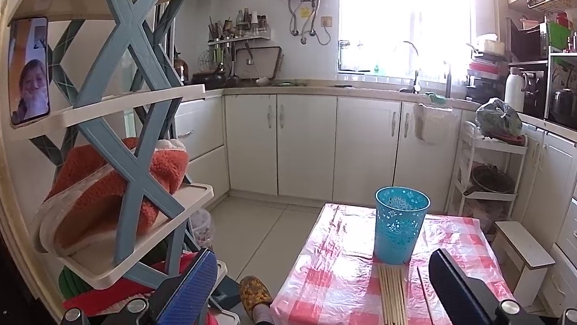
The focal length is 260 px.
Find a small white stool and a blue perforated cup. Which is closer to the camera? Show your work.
Small white stool: pixel (514, 243), depth ≈ 91.0 cm
Blue perforated cup: pixel (405, 218), depth ≈ 54.4 cm
Compare the depths: 54.4 < 91.0
Answer: blue perforated cup
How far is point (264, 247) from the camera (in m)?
1.347
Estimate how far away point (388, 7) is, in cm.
174.0
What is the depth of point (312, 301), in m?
0.479
